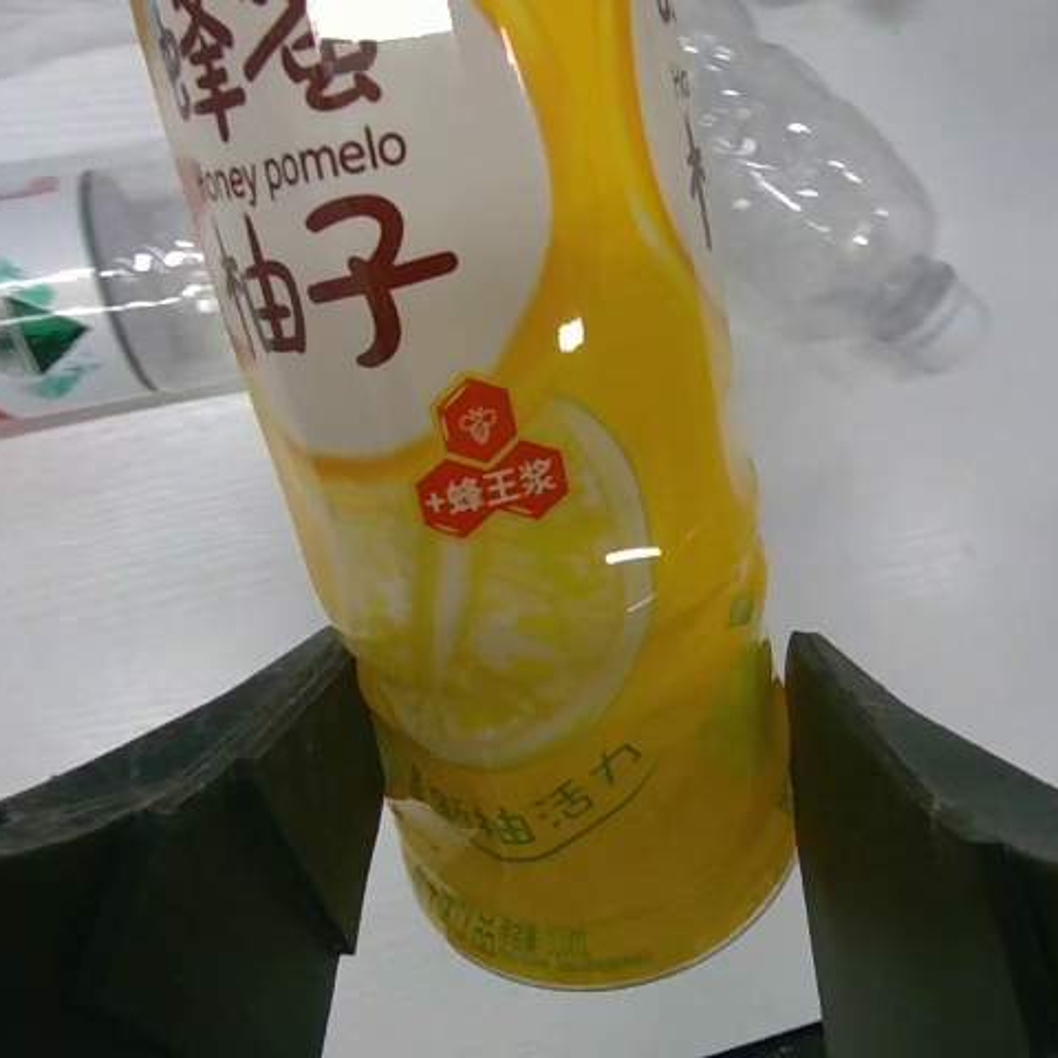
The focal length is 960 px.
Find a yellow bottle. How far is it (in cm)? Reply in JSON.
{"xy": [439, 164], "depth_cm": 8.5}
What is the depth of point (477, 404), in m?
0.09
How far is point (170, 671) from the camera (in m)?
0.32
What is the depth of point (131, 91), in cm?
29.2
